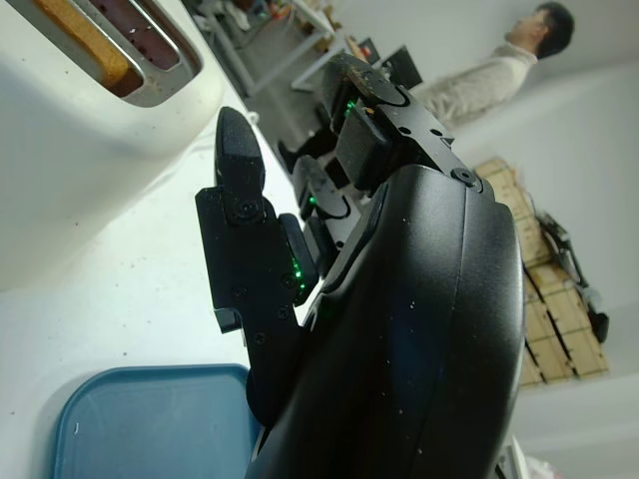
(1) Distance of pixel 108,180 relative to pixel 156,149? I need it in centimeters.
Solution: around 2.4 centimeters
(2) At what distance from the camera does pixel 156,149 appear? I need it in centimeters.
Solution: around 11.9 centimeters
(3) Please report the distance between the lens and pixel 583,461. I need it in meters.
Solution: around 2.673 meters
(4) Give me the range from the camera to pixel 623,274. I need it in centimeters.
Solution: around 246.8 centimeters
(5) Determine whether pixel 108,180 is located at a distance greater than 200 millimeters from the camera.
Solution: nope
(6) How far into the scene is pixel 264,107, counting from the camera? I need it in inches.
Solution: around 95.0 inches
